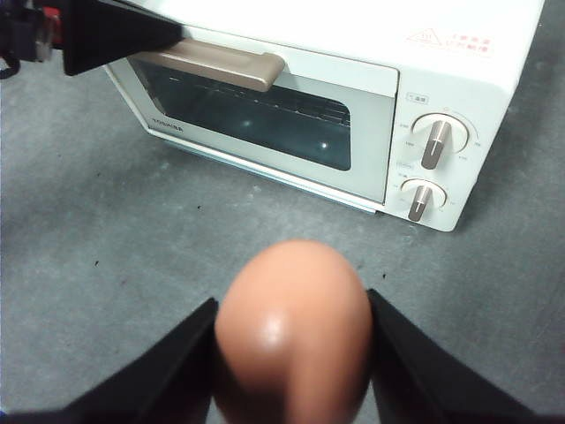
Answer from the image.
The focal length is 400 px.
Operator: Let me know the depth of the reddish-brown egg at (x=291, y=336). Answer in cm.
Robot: 8.9 cm.
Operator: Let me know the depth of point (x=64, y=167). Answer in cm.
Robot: 50.6 cm.
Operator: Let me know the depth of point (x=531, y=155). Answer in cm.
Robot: 42.2 cm.
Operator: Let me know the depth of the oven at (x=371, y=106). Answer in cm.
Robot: 27.5 cm.
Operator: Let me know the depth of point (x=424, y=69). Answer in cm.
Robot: 23.1 cm.
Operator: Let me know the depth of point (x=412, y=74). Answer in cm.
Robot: 23.7 cm.
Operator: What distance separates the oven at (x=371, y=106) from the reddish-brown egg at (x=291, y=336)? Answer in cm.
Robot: 21.9 cm.
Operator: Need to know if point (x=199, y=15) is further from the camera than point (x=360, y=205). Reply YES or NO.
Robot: NO.
